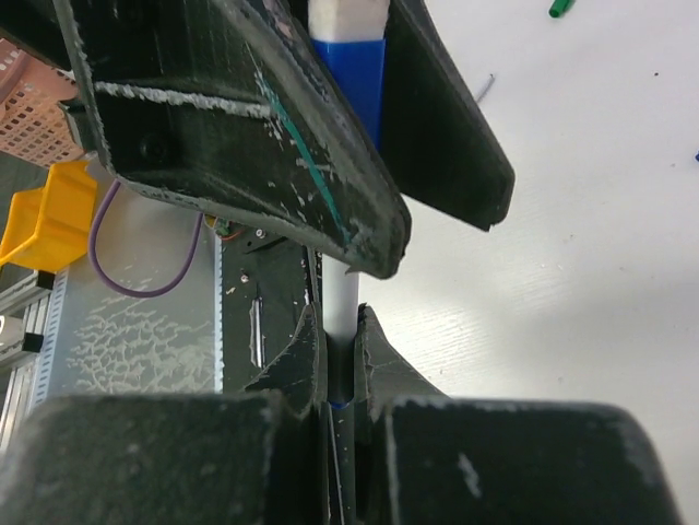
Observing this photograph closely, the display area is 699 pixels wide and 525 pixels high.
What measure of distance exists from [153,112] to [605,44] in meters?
0.39

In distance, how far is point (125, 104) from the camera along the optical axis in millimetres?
98

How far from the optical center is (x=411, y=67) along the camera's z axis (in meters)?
0.10

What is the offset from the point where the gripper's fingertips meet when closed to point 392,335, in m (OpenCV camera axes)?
(0.039, 0.044, 0.217)

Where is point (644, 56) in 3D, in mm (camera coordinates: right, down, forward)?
(233, -163, 332)

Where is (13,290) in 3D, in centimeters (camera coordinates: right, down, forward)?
(-58.1, 4.6, 73.0)

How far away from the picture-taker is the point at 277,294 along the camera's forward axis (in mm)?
443

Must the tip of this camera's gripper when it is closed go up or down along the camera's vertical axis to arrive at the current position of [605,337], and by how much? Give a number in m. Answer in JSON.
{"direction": "down", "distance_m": 0.033}

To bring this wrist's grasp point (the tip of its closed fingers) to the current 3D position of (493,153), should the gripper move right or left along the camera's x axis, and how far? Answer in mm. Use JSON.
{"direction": "right", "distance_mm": 33}

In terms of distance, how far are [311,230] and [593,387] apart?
273 mm

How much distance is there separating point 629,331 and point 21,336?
794 mm

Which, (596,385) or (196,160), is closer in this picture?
(196,160)

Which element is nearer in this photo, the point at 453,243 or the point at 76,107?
the point at 76,107

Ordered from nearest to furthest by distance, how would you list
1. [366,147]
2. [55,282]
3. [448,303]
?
[366,147]
[448,303]
[55,282]

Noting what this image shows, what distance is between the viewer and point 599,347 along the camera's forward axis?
285 millimetres

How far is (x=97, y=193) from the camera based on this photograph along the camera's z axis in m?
0.72

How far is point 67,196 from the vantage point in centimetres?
66.7

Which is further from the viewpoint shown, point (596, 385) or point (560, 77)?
point (560, 77)

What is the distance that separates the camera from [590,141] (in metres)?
0.33

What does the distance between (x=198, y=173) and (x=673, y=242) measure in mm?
310

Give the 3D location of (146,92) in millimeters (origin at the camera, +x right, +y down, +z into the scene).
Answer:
(-46, -39, 96)

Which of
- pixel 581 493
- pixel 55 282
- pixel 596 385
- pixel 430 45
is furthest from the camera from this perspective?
pixel 55 282

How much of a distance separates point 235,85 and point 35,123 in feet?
2.76

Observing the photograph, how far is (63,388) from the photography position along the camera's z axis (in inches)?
23.21

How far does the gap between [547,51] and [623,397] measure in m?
0.29

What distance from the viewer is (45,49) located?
0.19 m

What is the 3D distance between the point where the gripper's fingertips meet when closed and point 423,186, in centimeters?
5.8
